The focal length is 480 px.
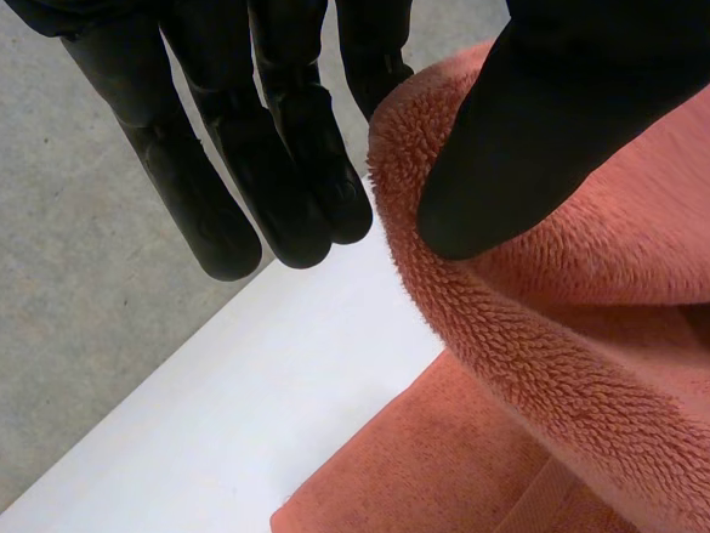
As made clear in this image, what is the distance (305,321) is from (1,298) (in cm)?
39.4

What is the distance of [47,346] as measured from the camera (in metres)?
0.617

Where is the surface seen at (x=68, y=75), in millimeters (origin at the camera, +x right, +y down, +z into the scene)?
(-366, -244, 607)

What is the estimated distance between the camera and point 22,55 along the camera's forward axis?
0.581 m

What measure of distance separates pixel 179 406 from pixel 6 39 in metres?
0.486

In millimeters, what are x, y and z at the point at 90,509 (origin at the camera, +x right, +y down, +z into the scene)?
(-264, 243, 469)

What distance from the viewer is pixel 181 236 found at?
69.2 cm

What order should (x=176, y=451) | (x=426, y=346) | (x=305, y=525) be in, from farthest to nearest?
(x=176, y=451) → (x=426, y=346) → (x=305, y=525)

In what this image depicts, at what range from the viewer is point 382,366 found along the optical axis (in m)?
0.371

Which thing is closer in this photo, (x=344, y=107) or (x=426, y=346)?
(x=426, y=346)

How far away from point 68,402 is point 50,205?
262 mm

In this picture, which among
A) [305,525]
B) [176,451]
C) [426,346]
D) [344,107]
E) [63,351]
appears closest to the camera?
[305,525]

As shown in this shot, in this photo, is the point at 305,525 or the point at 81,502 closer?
the point at 305,525

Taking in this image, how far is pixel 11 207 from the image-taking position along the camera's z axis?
0.587 m

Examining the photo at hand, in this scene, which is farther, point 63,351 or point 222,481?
point 63,351

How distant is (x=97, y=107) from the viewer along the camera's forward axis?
0.626m

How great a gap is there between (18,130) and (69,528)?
1.520ft

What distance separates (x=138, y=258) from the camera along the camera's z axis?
665 mm

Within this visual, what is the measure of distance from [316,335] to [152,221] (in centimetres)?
34.2

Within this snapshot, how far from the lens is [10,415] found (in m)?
0.602

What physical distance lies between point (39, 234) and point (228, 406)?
358 mm

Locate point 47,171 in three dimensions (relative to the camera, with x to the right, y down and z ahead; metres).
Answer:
(-0.391, -0.121, 0.603)

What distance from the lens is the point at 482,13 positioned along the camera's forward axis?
95.3 cm
